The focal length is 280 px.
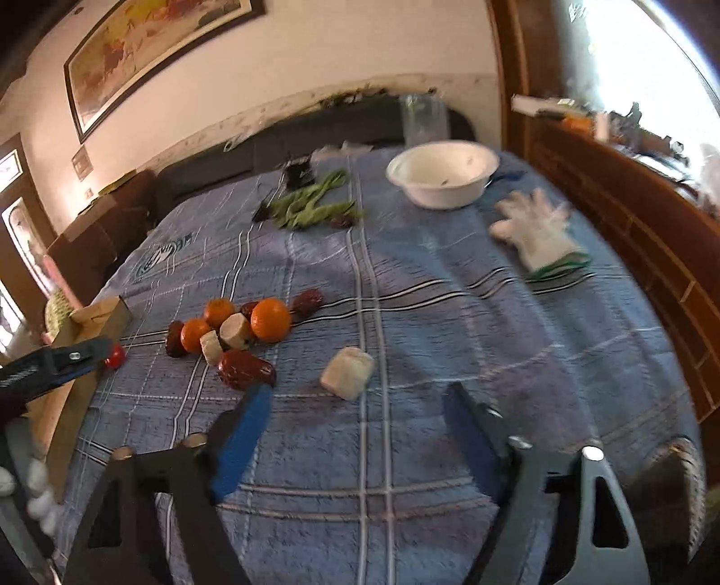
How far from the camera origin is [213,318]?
0.233 metres

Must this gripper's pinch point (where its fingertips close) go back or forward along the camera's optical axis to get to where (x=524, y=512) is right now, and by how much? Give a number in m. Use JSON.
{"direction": "back", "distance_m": 0.087}

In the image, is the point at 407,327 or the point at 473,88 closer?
the point at 407,327

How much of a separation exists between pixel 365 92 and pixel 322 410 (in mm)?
1504

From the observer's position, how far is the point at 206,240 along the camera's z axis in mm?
407

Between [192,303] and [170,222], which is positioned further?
[170,222]

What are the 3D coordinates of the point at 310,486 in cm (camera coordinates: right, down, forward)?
(-2.7, 10.4, 13.9)

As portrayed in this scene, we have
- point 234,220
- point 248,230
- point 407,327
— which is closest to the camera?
point 407,327

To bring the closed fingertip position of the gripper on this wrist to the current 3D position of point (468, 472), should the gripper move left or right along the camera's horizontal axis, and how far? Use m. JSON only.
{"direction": "right", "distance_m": 0.062}

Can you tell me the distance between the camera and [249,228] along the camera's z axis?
0.396 m

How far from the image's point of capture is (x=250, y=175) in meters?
1.228

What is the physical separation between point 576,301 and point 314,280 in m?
0.252

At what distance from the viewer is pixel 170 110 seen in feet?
3.672

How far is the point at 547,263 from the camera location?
0.208 metres

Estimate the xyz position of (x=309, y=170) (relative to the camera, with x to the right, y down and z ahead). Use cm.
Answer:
(-8.8, -26.9, 47.9)

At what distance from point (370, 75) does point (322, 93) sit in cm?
27.3

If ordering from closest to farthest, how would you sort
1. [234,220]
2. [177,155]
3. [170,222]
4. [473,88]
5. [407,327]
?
[407,327], [234,220], [170,222], [473,88], [177,155]

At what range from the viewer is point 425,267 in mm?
239

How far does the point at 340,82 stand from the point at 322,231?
1.330m

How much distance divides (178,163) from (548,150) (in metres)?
1.885

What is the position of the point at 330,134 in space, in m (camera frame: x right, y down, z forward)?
(-0.120, -0.826, 1.103)

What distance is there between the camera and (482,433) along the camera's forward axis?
73 mm

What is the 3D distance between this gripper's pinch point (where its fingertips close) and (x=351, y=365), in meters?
0.042

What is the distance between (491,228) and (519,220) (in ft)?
0.112

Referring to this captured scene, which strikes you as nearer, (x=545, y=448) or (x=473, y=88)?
(x=545, y=448)

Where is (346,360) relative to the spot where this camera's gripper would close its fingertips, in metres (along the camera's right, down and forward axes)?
(-0.007, -0.005, 0.044)

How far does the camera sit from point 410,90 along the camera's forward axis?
106.9 cm
